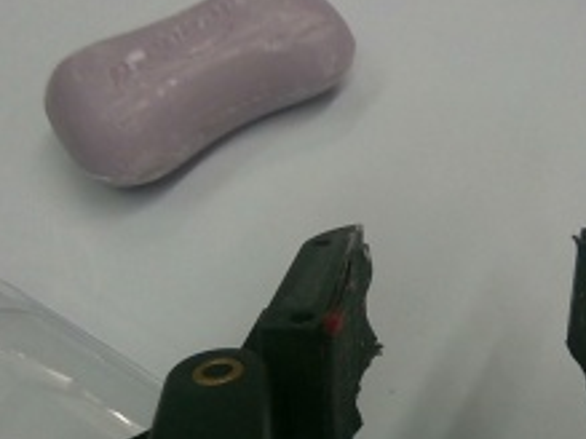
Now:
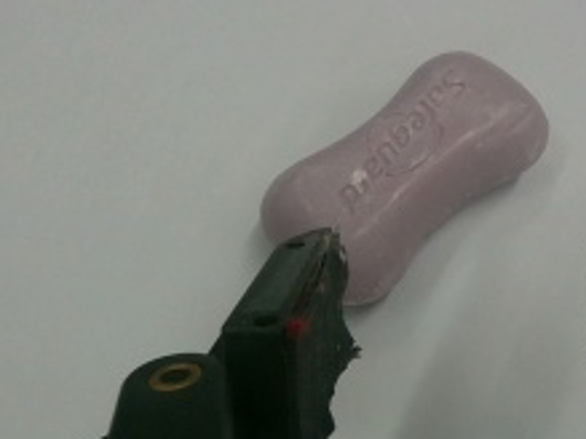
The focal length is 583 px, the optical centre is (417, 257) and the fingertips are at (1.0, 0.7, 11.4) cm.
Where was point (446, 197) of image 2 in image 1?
[227, 92]
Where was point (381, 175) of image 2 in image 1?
[159, 58]
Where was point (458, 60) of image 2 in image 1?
out of view
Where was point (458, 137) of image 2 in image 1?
[246, 35]
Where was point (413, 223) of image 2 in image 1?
[184, 109]
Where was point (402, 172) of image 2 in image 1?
[181, 58]
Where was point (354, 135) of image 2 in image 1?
[151, 26]
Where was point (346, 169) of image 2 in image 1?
[125, 50]
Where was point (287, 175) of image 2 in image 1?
[75, 55]
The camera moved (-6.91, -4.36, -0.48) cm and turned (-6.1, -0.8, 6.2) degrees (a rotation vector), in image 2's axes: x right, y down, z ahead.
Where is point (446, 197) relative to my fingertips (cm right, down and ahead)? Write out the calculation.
Same point in image 1: (227, 92)
Lens distortion: small
Without the rotation = (227, 92) rotated by (6.1, 0.8, -6.2) degrees = (209, 46)
Shift in x = 209 - 446 = -237 px
Pixels from centre = 209 - 417 = -208 px
Depth = (focal length * move right - pixels from centre * move ahead) / shift = (583 * (-6.91) - (-208) * (-0.48)) / (-237) = (-4028.53 - 99.84) / (-237) = -4128.37 / (-237) = 17.4 cm
Right of the camera = (x - centre x) * depth / focal length = (446 - 417) * 17.4 / 583 = 0.9 cm
Down from the camera = (y - centre y) * depth / focal length = (197 - 257) * 17.4 / 583 = -1.8 cm
Offset = (right, down, depth) - fingertips = (0.9, -1.8, 17.4) - (1.0, 0.7, 11.4) = (-0.1, -2.5, 6.0) cm
Would closing now pinch that exact spot? no
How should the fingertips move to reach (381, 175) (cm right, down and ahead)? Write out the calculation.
Same point in image 1: (159, 58)
Lens distortion: small
Without the rotation = (159, 58) rotated by (6.1, 0.8, -6.2) degrees = (134, 18)
Shift in x = 134 - 381 = -247 px
Pixels from centre = 134 - 417 = -283 px
Depth = (focal length * move right - pixels from centre * move ahead) / shift = (583 * (-6.91) - (-283) * (-0.48)) / (-247) = (-4028.53 - 135.84) / (-247) = -4164.37 / (-247) = 16.9 cm
Right of the camera = (x - centre x) * depth / focal length = (381 - 417) * 16.9 / 583 = -1.0 cm
Down from the camera = (y - centre y) * depth / focal length = (175 - 257) * 16.9 / 583 = -2.4 cm
Offset = (right, down, depth) - fingertips = (-1.0, -2.4, 16.9) - (1.0, 0.7, 11.4) = (-2.0, -3.1, 5.5) cm
Would closing now pinch that exact spot? no
